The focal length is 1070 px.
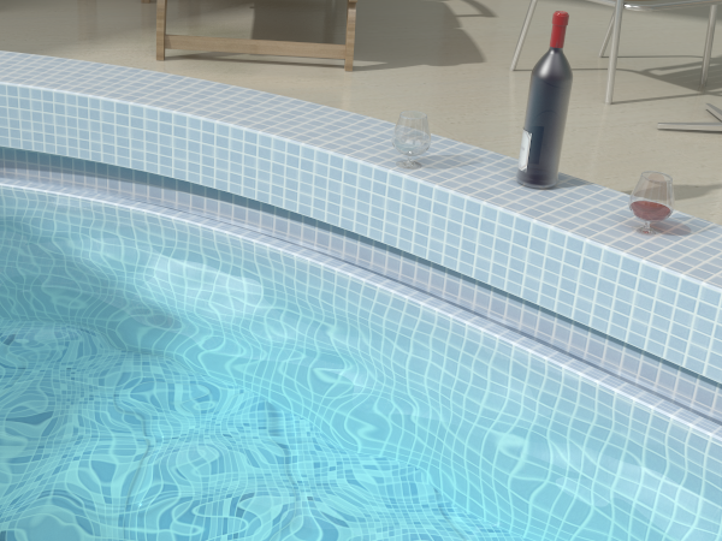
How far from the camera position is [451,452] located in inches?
86.4

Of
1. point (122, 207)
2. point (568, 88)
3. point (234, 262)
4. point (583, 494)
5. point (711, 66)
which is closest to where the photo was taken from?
point (583, 494)

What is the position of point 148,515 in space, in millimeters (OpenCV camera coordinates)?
(-385, 443, 1942)

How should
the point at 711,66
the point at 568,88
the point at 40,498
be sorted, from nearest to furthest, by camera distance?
1. the point at 40,498
2. the point at 568,88
3. the point at 711,66

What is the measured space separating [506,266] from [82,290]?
1.08 metres

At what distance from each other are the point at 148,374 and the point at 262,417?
30 cm

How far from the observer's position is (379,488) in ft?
6.78

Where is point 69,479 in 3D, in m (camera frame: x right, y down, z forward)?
(-0.55, 0.39, 2.02)

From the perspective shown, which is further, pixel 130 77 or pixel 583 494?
pixel 130 77

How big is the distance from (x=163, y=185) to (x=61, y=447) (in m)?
1.33

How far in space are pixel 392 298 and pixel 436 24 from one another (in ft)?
7.67

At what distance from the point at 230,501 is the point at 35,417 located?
49 centimetres

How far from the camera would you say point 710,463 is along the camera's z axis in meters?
2.23

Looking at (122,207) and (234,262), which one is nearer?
(234,262)

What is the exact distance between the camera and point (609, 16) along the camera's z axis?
532 centimetres

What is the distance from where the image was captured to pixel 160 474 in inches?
81.0

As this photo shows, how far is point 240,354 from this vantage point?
98.3 inches

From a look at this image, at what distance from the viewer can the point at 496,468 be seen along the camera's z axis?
2158 millimetres

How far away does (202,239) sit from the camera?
3.08m

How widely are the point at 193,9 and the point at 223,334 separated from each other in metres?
2.57

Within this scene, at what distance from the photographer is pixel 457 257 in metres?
2.67

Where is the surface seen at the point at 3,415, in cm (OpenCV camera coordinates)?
(-73, 30, 220)

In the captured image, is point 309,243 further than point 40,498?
Yes
